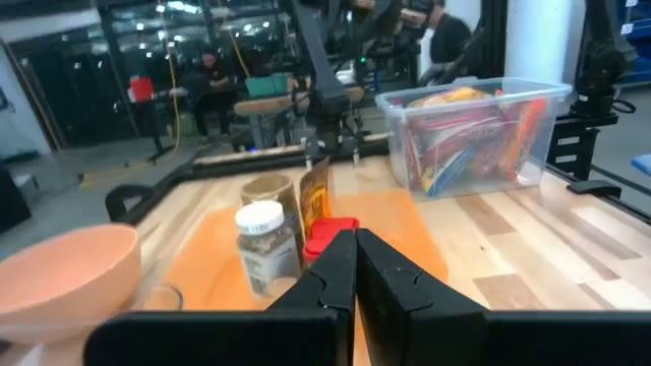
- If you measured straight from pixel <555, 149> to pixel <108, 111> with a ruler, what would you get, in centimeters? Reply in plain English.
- Approximately 511.7 cm.
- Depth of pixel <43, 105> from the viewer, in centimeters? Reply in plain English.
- Somewhere near 427.3 cm.
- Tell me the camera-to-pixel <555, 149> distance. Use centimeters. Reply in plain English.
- I'd say 77.7 cm.
